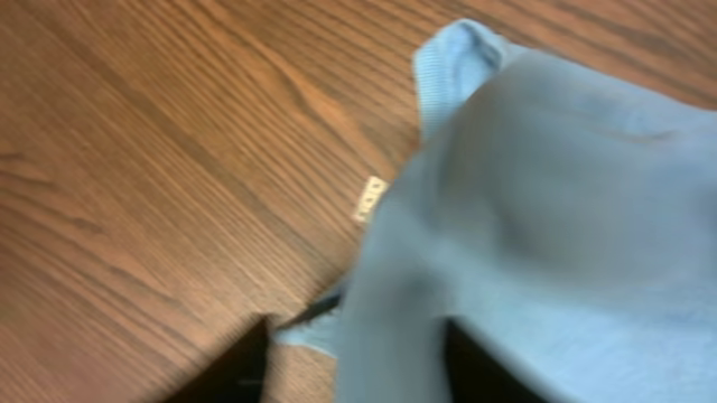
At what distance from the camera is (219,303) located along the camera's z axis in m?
0.233

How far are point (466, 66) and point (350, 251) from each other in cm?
11.9

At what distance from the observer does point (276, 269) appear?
222 mm

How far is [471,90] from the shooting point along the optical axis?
0.189 m

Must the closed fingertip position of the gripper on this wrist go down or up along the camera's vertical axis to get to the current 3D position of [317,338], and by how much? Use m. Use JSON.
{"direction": "down", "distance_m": 0.049}

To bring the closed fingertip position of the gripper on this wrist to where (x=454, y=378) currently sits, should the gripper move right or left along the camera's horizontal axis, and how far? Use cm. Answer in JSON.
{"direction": "right", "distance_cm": 2.3}

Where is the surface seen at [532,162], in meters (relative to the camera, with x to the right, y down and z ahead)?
(0.089, -0.019, 0.181)

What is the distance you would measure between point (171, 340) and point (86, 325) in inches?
2.78

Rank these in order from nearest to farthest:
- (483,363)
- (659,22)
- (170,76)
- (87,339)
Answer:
1. (483,363)
2. (659,22)
3. (170,76)
4. (87,339)

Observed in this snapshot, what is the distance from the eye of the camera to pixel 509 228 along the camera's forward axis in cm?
18.6

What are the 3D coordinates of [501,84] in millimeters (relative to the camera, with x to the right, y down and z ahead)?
(73, -58, 182)

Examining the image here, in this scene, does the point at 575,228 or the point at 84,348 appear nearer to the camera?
the point at 575,228

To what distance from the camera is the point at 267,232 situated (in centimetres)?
22.1

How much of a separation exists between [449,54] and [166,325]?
245mm

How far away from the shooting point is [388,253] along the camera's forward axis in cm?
20.0

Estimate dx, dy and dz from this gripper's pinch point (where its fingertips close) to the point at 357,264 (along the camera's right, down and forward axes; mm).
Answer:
(2, 3, 115)

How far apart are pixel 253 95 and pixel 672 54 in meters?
0.215

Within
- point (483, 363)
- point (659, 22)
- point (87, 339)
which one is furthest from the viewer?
point (87, 339)

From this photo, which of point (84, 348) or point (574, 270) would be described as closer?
point (574, 270)

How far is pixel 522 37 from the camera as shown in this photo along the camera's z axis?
0.183 meters

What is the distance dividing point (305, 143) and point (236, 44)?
7.3 centimetres

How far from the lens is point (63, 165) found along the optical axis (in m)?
0.250

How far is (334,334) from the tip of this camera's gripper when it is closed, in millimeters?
130

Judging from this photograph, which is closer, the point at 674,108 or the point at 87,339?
the point at 674,108

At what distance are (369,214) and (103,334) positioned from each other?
0.695 ft

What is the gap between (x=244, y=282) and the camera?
228mm

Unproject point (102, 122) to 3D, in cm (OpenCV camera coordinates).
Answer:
(-16.9, -5.2, 24.0)
